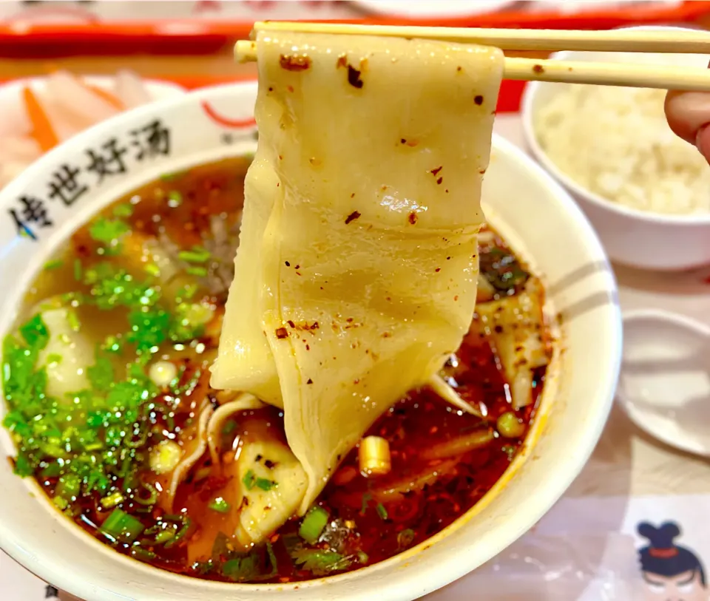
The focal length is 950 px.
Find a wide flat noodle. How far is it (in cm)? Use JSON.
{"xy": [356, 228], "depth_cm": 27.0}
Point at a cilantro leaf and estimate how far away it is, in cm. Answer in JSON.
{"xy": [320, 560], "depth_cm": 29.9}
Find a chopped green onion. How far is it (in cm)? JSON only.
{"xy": [122, 526], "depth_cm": 30.5}
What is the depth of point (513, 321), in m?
0.352
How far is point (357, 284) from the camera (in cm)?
29.0
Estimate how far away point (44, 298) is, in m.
0.355
